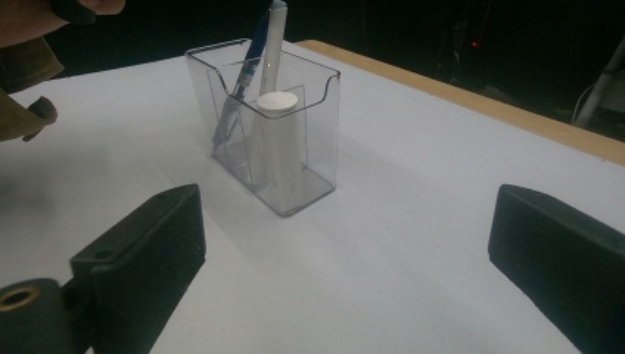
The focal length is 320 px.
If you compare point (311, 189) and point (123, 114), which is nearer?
point (311, 189)

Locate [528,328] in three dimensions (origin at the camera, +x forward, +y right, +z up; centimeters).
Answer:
(17.8, 12.1, -8.5)

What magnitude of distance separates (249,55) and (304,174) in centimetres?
11.4

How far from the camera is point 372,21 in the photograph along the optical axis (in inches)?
57.67

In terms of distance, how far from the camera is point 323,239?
0.764 feet

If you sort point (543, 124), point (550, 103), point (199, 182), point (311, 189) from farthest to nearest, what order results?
point (550, 103), point (543, 124), point (199, 182), point (311, 189)

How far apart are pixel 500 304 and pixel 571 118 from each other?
171.4 centimetres

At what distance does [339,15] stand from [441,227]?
137.9cm

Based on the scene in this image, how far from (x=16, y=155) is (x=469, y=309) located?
0.436 m

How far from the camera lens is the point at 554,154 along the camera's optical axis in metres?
0.317

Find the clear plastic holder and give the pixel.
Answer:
(295, 133)

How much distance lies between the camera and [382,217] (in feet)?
0.821

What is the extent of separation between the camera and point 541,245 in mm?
75

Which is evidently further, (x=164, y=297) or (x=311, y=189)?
(x=311, y=189)

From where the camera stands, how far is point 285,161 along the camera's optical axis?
223 mm

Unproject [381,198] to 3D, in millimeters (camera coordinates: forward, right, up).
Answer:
(268, 57, -18)

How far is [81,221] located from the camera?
9.93 inches

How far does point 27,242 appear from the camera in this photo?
0.236 metres
